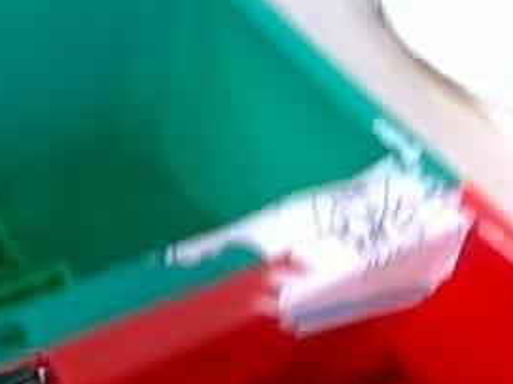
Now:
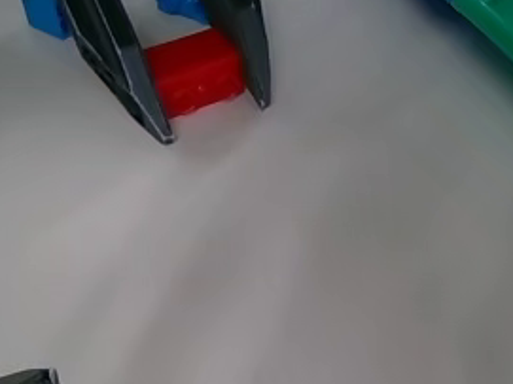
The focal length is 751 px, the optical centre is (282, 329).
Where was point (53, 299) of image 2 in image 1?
out of view
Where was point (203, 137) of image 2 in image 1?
out of view
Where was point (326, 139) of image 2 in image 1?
out of view
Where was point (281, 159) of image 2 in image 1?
out of view
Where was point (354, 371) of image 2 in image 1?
out of view
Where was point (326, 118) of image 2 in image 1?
out of view
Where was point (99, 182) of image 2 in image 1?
out of view
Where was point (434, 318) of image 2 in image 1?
out of view
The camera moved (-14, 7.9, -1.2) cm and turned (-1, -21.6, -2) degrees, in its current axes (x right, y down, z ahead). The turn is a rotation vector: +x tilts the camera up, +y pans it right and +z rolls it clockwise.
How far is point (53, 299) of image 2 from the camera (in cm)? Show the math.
Match in image 1: out of view, so can't triangulate
Depth ≈ 20.2 cm
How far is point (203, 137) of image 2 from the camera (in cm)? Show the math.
Match in image 1: out of view, so can't triangulate
Depth ≈ 24.2 cm
